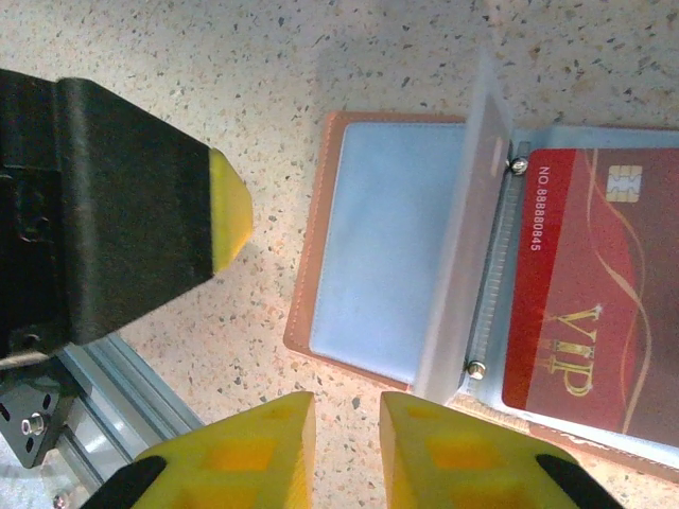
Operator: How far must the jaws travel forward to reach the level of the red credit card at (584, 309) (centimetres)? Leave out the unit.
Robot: 4.0
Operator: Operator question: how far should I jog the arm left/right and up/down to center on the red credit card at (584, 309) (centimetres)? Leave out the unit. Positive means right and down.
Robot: [+7.4, -0.2]
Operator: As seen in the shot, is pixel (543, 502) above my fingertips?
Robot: no
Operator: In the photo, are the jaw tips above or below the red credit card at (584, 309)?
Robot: below
